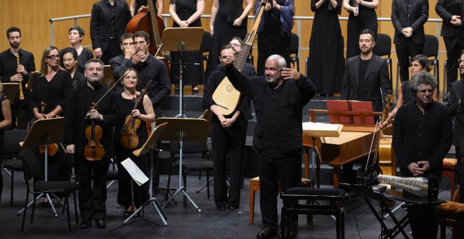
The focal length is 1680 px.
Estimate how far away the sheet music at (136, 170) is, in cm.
1353.9
